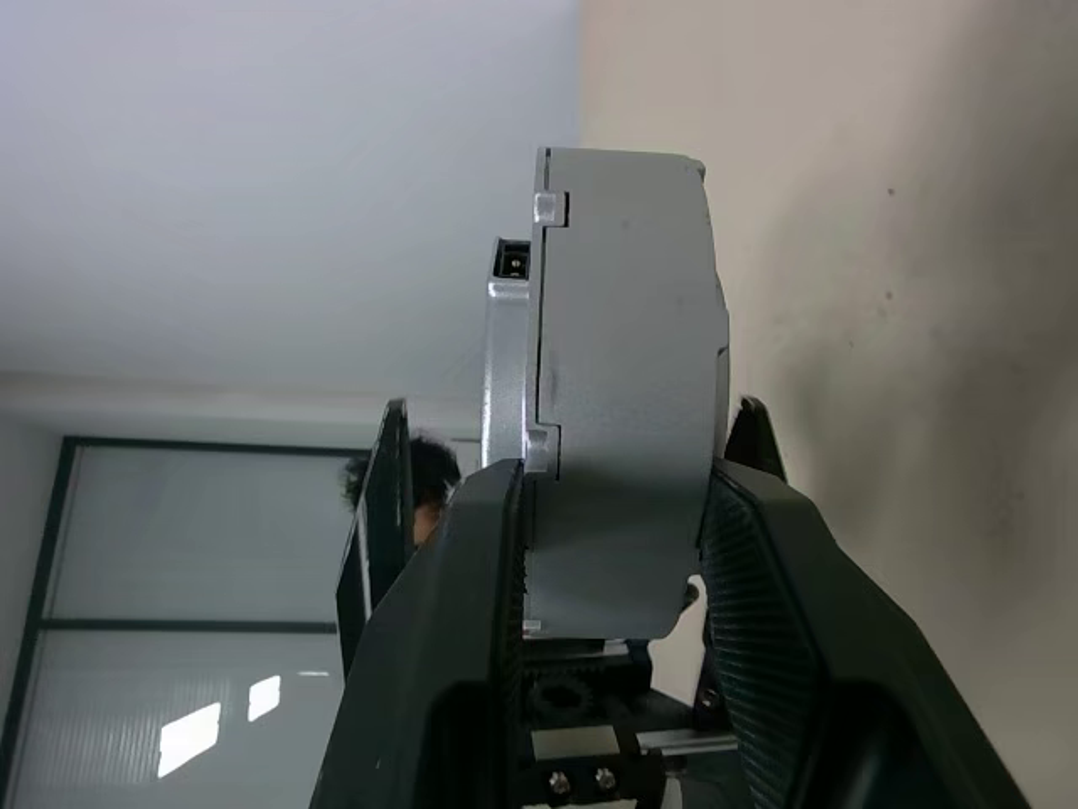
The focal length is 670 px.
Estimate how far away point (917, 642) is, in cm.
6.4
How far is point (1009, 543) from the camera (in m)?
0.150
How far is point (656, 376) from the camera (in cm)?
9.2
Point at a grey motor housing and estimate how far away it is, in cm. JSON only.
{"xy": [608, 321], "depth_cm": 9.5}
